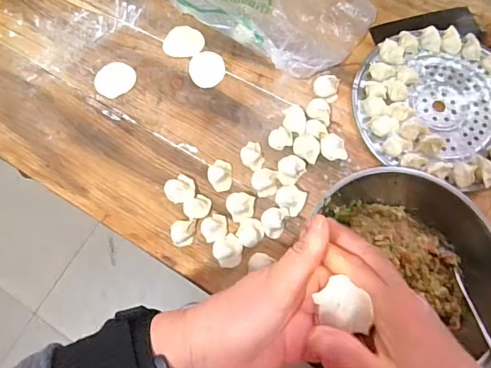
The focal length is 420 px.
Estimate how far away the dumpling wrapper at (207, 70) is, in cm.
69.1
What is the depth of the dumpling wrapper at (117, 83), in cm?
68.7
